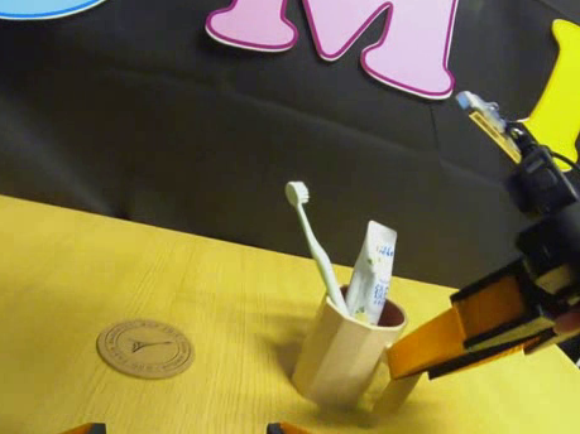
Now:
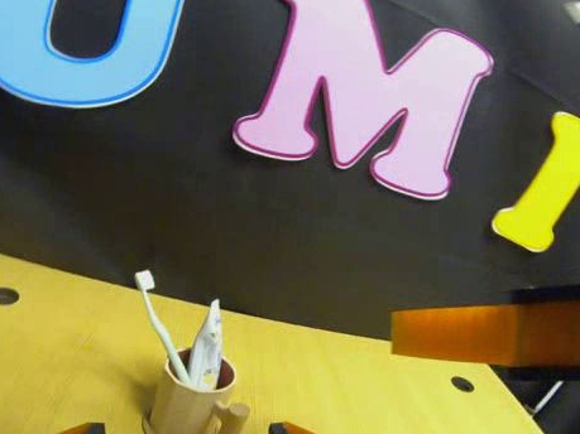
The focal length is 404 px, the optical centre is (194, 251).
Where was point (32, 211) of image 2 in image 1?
[10, 140]
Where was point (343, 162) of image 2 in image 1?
[329, 53]
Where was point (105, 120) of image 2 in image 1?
[78, 32]
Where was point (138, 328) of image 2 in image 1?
[118, 252]
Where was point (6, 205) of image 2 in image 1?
out of view
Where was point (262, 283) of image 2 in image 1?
[256, 205]
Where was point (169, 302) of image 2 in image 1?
[156, 230]
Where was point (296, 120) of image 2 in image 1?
[271, 11]
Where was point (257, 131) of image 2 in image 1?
[230, 23]
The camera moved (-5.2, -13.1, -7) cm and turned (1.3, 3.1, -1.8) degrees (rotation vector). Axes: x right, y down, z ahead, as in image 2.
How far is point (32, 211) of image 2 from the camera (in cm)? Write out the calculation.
Same point in image 1: (10, 140)
Lens distortion: too large to triangulate
Depth by eye ≈ 67.2 cm
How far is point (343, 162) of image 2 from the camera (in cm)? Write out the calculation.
Same point in image 1: (329, 53)
Lens distortion: too large to triangulate
Depth by eye ≈ 54.9 cm
